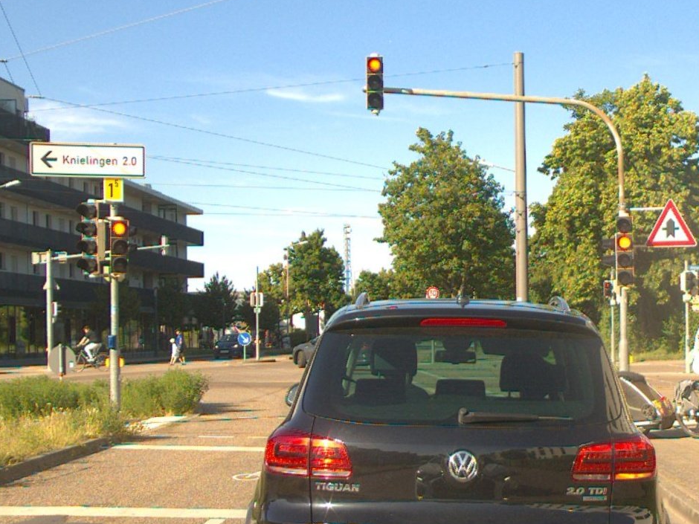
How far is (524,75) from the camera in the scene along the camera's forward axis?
51.7 metres

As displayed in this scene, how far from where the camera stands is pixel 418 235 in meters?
67.9

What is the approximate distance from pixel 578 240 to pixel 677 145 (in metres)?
5.63

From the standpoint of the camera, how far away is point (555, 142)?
50.2 meters

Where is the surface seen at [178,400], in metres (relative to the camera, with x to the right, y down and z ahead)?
(-3.04, 2.37, 21.93)

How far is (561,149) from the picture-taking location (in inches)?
2028

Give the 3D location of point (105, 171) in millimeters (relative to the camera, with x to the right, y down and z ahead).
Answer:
(-3881, -1367, 19877)

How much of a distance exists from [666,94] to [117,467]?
1662 inches

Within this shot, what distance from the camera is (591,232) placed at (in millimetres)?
50130

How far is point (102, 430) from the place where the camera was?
16.3 metres

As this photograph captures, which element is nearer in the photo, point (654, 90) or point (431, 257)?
point (654, 90)

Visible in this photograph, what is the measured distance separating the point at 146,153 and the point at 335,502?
15869 mm

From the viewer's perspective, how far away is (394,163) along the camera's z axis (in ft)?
228

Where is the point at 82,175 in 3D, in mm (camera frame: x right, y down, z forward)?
(-4216, -1301, 19832)

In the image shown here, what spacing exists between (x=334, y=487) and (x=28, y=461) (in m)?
9.24

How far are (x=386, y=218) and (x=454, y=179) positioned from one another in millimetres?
5384

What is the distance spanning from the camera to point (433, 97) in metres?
19.7

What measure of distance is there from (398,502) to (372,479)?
0.51ft

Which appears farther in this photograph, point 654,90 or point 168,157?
point 654,90

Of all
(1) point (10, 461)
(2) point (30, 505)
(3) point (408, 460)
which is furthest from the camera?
(1) point (10, 461)

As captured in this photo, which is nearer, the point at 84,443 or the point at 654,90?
the point at 84,443

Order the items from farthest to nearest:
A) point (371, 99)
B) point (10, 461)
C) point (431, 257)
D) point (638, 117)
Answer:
1. point (431, 257)
2. point (638, 117)
3. point (371, 99)
4. point (10, 461)

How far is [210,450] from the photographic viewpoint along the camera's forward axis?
51.1 ft
